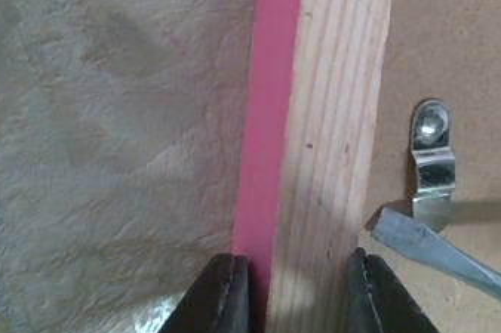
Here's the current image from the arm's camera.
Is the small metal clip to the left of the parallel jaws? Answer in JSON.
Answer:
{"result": false}
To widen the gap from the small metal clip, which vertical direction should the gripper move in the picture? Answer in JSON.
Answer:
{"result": "down"}
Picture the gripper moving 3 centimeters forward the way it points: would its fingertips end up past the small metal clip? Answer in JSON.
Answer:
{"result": true}
